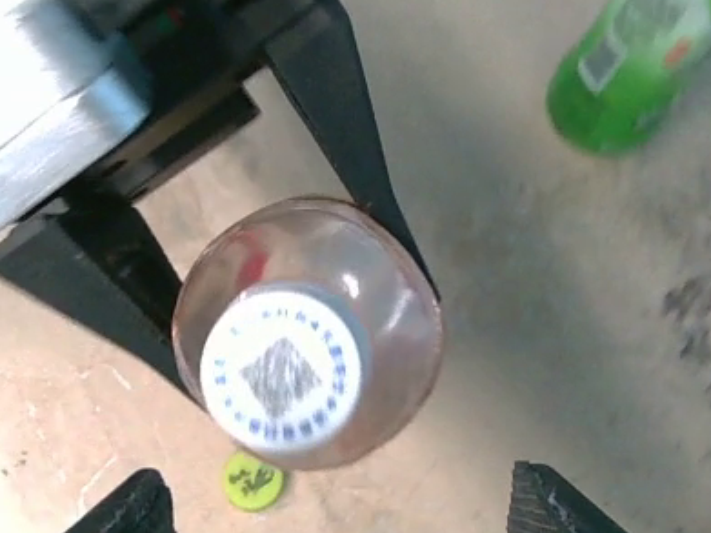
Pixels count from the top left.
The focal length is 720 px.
<question>Is the amber bottle near column 395, row 317 on the left or right of the gripper as seen in the photo?
a: left
b: right</question>
<answer>b</answer>
<question>What's the spacing between the jaw tips and the yellow-green cap near column 253, row 481?
a: 168mm
b: 257mm</question>
<answer>b</answer>
